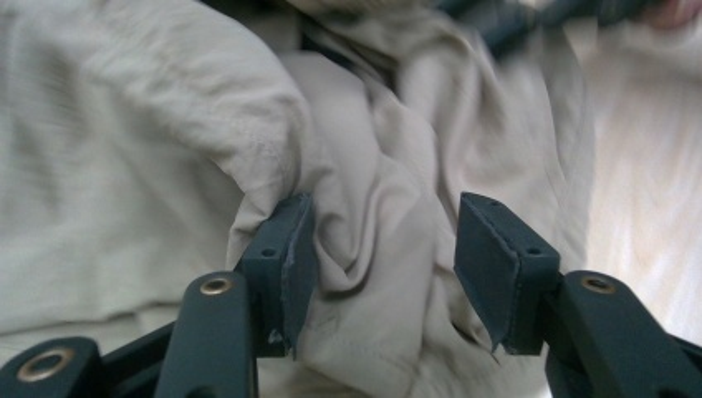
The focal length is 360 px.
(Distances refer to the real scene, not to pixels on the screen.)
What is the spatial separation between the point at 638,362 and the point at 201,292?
0.07 meters

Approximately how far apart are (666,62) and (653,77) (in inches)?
0.65

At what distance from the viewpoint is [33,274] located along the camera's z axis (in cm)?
12.4

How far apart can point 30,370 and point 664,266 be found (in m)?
0.22

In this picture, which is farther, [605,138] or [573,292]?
[605,138]

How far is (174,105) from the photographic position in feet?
0.32

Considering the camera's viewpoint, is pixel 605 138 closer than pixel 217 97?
No

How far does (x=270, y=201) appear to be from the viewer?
0.307 feet

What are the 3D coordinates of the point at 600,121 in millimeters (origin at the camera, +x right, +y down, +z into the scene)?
(143, -44, 205)

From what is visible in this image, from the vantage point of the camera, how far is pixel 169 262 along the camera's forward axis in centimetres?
12.9

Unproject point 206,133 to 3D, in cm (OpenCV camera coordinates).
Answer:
(-3.8, -1.7, 9.5)

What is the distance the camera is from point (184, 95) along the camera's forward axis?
99mm

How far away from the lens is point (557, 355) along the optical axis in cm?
6.8

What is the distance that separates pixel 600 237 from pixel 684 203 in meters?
0.06

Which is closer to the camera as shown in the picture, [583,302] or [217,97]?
[583,302]

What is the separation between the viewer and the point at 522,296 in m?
0.07

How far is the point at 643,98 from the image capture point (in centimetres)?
21.7

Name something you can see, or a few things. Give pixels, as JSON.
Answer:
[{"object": "cloth", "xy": [381, 232]}]
